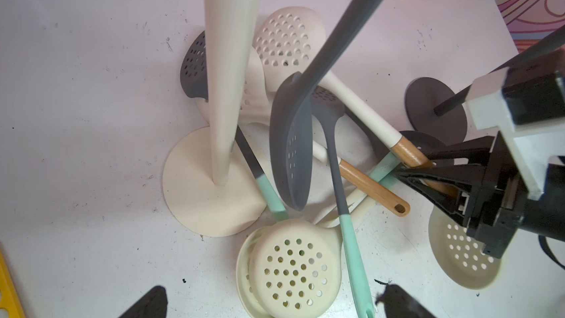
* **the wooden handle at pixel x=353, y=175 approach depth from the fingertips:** 19.3cm.
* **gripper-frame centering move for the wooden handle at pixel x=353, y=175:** Right by 10.3cm and down by 4.5cm.
